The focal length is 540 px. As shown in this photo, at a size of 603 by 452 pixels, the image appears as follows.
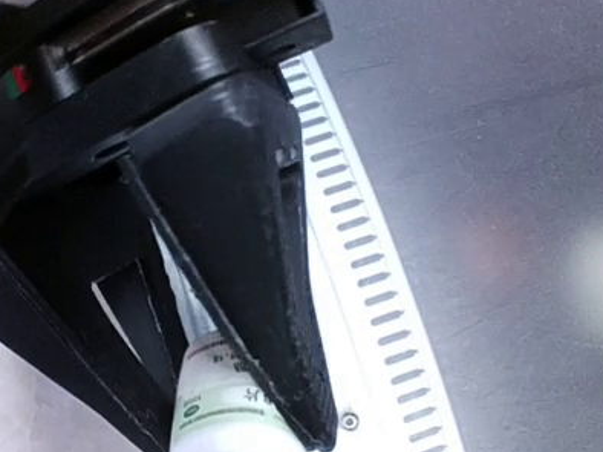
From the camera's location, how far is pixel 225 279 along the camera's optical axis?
0.273ft

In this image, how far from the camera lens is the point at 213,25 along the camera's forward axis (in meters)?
0.072

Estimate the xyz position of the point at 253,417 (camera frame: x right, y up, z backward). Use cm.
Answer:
(-0.8, -3.4, -9.3)

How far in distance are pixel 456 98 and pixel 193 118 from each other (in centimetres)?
27.9

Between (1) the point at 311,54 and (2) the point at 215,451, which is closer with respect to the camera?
(2) the point at 215,451

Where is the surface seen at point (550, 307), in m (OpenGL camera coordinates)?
(0.143, -0.043, -0.286)

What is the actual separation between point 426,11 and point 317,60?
8.5cm

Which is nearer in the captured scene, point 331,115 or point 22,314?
point 22,314

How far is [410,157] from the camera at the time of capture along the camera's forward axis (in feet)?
1.018

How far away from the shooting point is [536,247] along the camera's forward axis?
0.295 meters

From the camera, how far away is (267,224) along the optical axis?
79 millimetres

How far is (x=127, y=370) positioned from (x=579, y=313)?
27.0 centimetres

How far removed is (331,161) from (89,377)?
0.234 m

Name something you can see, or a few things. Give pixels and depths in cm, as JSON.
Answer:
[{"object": "slotted metal rail", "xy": [386, 368], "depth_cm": 27.8}]

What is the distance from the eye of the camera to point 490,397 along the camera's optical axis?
27.2cm

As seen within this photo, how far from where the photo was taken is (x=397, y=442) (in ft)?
0.875

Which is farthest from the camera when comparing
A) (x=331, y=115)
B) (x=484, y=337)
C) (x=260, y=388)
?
(x=331, y=115)

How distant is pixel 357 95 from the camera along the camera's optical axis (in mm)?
322
